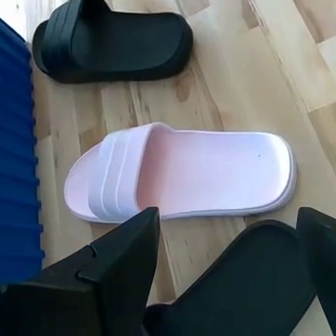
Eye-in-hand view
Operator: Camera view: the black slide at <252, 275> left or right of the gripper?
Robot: right
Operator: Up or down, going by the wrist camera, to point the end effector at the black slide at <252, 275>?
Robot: down
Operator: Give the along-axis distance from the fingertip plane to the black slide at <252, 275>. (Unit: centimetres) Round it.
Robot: about 12 cm
